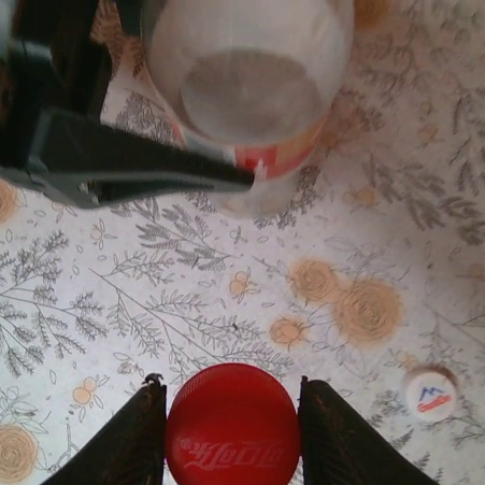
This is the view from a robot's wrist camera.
I'm about to grab the small white cap located at (430, 391). How wide is it? I need it in inches.
Answer:
1.3
If you stretched a string from the bottle located at (251, 75) straight to the small white cap located at (430, 391), how long would it be? I need it in inches.
Answer:
9.0
Which has the larger depth value, the small white cap located at (430, 391) or the red cap located at (231, 438)?
Answer:
small white cap
Need depth of the bottle located at (251, 75) from the camera. I need it in inches.
Answer:
5.1
